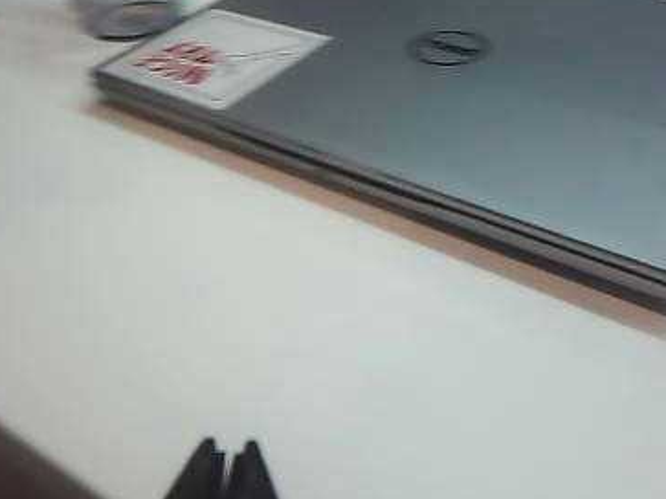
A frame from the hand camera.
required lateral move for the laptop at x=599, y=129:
Right
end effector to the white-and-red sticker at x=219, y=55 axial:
14 in
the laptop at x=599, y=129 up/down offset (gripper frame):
Down 4 in
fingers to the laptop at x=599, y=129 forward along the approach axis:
10 in
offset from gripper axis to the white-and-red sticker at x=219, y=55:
Left 2 in, down 4 in
